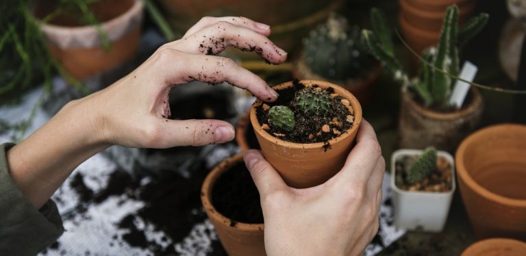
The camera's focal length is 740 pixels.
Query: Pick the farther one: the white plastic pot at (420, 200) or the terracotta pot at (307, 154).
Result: The white plastic pot
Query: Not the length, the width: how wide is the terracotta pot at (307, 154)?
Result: Approximately 7.9 cm
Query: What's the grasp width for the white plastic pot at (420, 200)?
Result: Approximately 5.6 cm
